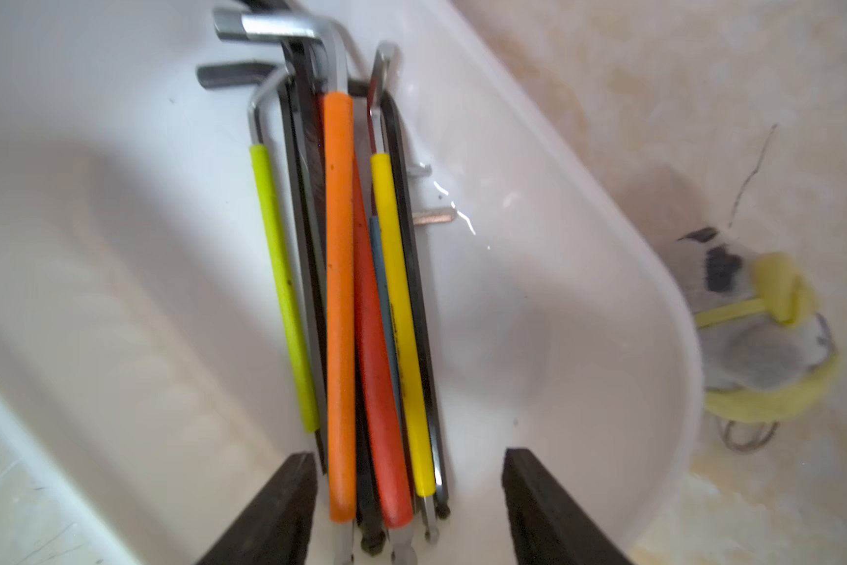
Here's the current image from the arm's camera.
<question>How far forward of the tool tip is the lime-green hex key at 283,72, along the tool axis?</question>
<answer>0.110 m</answer>
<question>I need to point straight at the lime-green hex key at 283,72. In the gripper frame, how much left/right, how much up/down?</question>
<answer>Left by 0.055 m, up by 0.104 m</answer>
